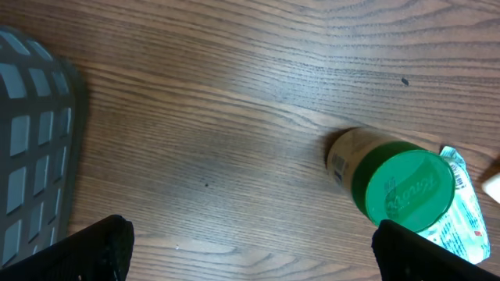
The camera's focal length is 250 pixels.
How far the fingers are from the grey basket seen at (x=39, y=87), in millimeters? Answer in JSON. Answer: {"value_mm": 158}
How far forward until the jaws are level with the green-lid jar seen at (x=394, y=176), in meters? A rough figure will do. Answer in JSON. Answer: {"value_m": 0.08}
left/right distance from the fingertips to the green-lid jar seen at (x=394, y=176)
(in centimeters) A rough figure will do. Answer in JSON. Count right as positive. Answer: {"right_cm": 10}
